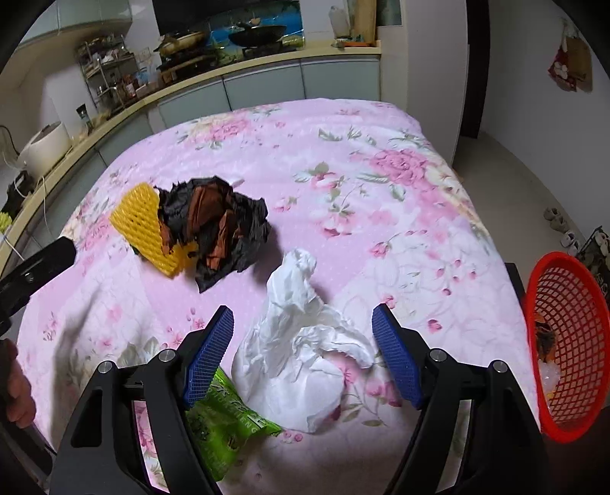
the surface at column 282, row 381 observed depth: 103 mm
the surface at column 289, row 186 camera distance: 224 mm
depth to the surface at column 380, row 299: 136 mm
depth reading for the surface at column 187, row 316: 150 mm
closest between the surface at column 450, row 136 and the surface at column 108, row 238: the surface at column 108, row 238
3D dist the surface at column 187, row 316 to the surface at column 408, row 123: 391 mm
